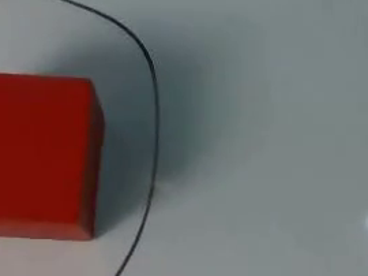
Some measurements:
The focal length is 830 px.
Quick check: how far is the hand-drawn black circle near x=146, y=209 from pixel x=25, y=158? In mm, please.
67
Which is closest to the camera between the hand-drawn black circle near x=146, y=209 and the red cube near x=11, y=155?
red cube
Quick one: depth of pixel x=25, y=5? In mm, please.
348
